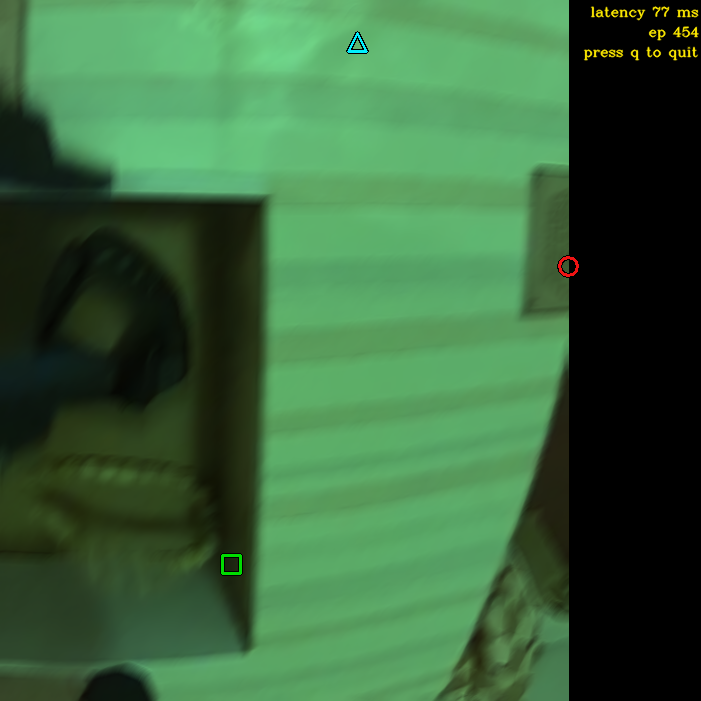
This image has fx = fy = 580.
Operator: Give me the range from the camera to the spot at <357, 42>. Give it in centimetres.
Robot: around 20.9 cm
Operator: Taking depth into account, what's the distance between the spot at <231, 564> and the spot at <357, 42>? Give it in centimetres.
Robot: around 22.1 cm
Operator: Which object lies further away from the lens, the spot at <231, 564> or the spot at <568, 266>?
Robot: the spot at <568, 266>
